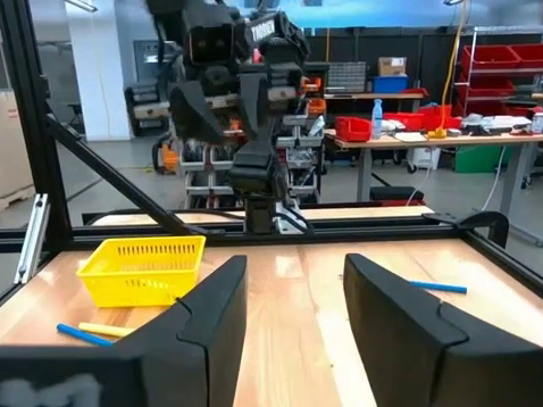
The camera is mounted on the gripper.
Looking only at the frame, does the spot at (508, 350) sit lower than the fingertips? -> Yes.
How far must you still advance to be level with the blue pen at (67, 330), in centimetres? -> 25.3cm.
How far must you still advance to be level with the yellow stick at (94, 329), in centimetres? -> 25.5cm.
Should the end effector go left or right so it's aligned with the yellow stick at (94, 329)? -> Left.
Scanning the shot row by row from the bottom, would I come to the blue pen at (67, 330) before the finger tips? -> Yes.
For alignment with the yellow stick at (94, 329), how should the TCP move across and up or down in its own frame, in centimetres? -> Left 20.8cm, then down 23.3cm.
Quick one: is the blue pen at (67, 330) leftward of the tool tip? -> Yes.
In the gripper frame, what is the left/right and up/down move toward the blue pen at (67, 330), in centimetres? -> Left 23.9cm, then down 23.3cm.
